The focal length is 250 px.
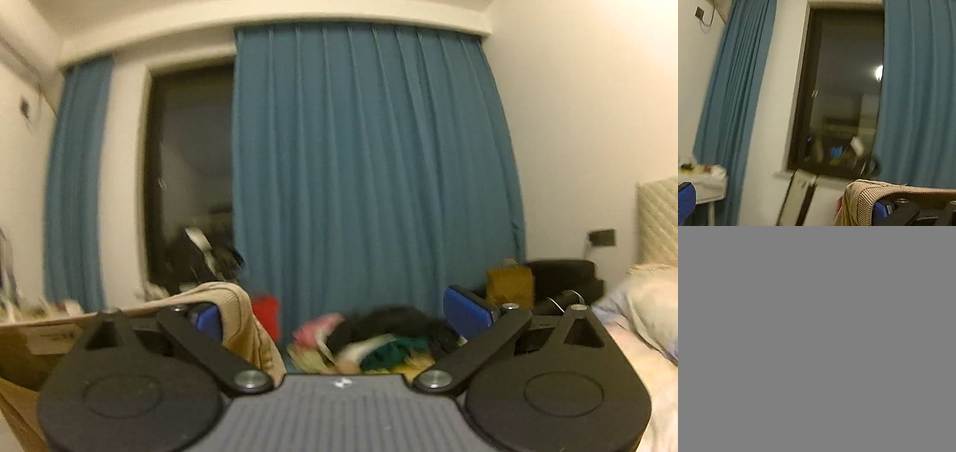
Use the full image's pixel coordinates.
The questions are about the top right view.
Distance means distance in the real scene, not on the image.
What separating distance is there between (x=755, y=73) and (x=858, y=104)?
963mm

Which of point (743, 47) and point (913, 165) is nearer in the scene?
point (913, 165)

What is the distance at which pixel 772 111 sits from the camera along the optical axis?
2.184 m

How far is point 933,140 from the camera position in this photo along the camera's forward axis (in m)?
1.593

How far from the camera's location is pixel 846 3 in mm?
2140

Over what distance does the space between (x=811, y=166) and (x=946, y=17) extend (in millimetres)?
1689

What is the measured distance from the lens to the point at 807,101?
2.208 meters

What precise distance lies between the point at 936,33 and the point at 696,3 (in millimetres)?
2029

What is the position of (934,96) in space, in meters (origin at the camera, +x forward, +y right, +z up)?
(1.620, 0.842, 0.126)

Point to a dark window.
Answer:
[840, 107]

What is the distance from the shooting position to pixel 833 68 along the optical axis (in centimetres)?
220.1

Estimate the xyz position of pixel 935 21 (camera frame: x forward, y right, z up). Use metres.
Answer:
(1.720, 0.969, 0.714)

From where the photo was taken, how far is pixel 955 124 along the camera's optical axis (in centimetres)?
154.7

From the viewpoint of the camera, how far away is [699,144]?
2104 mm

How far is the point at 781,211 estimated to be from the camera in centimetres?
156.0

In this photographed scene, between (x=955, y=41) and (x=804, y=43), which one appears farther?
(x=804, y=43)

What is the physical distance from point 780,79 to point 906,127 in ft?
3.859
